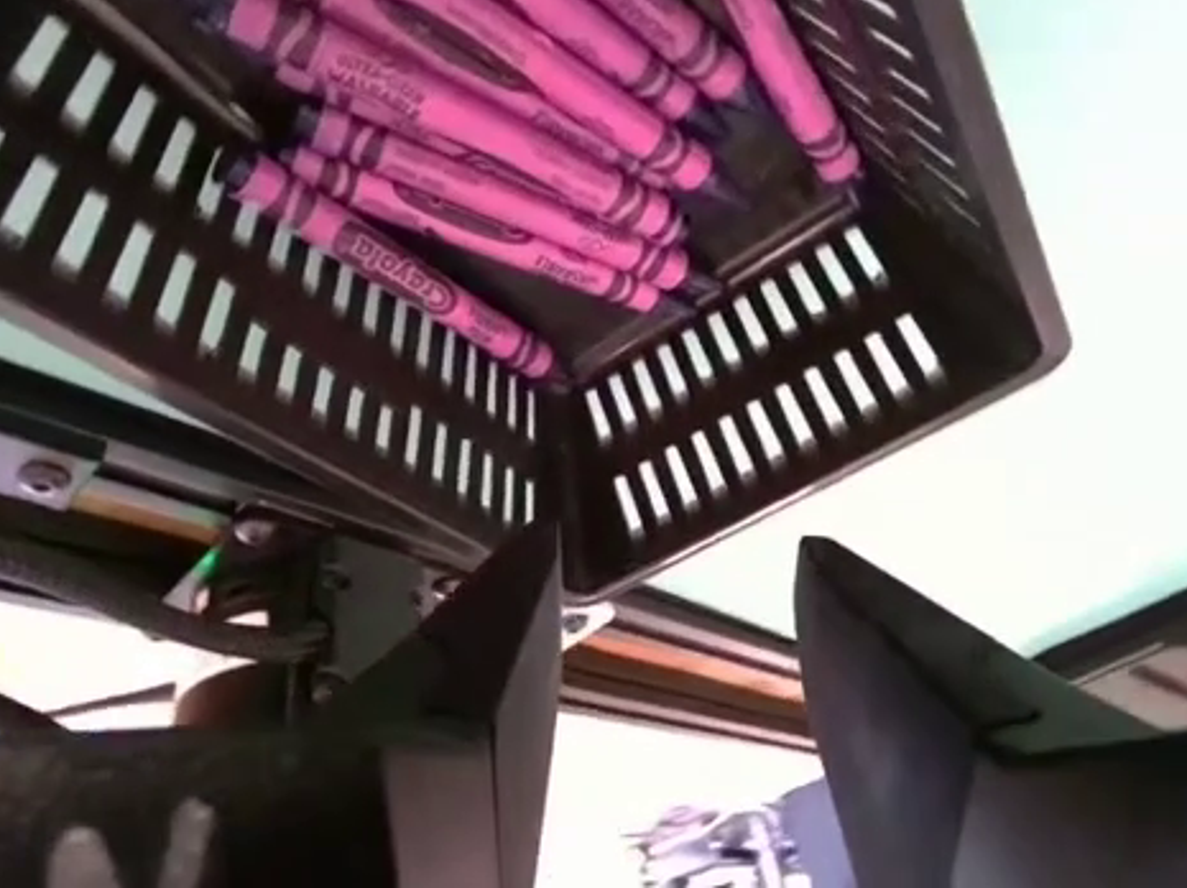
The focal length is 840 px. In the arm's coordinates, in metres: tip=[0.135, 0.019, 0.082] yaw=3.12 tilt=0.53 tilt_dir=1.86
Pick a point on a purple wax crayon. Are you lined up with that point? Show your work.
Purple wax crayon: pixel (396, 202)
Spot straight below the gripper: (584, 235)
Gap right in the picture ≈ -0.033 m
Gap up in the picture ≈ 0.011 m
Picture right, in the arm's axes = (cos(yaw), sin(yaw)) = (cos(3.12), sin(3.12)) = (-1.000, 0.022)
Picture up, in the arm's axes = (-sin(yaw), cos(yaw)) = (-0.022, -1.000)
Move = gap right × picture right + gap up × picture up = -0.033 × (-1.000, 0.022) + 0.011 × (-0.022, -1.000) = (0.033, -0.012) m
Target = tip + move = (0.135, 0.019) + (0.033, -0.012) = (0.168, 0.007) m
Distance to move = √(0.033² + (-0.012)²) = 0.035 m
Lined up (within 0.02 m)? 0.035 ≥ 0.02, so no
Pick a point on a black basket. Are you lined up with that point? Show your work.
Black basket: pixel (3, 136)
Spot straight below the gripper: (584, 235)
Gap right in the picture ≈ -0.077 m
Gap up in the picture ≈ 0.041 m
Picture right, in the arm's axes = (cos(yaw), sin(yaw)) = (cos(3.12), sin(3.12)) = (-1.000, 0.022)
Picture up, in the arm's axes = (-sin(yaw), cos(yaw)) = (-0.022, -1.000)
Move = gap right × picture right + gap up × picture up = -0.077 × (-1.000, 0.022) + 0.041 × (-0.022, -1.000) = (0.076, -0.043) m
Target = tip + move = (0.135, 0.019) + (0.076, -0.043) = (0.211, -0.024) m
Distance to move = √(0.076² + (-0.043)²) = 0.087 m
Lined up (within 0.02 m)? 0.087 ≥ 0.02, so no
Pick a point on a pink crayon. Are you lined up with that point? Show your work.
Pink crayon: pixel (328, 225)
Spot straight below the gripper: (584, 235)
Gap right in the picture ≈ -0.044 m
Gap up in the picture ≈ 0.012 m
Picture right, in the arm's axes = (cos(yaw), sin(yaw)) = (cos(3.12), sin(3.12)) = (-1.000, 0.022)
Picture up, in the arm's axes = (-sin(yaw), cos(yaw)) = (-0.022, -1.000)
Move = gap right × picture right + gap up × picture up = -0.044 × (-1.000, 0.022) + 0.012 × (-0.022, -1.000) = (0.044, -0.013) m
Target = tip + move = (0.135, 0.019) + (0.044, -0.013) = (0.179, 0.006) m
Distance to move = √(0.044² + (-0.013)²) = 0.046 m
Lined up (within 0.02 m)? 0.046 ≥ 0.02, so no
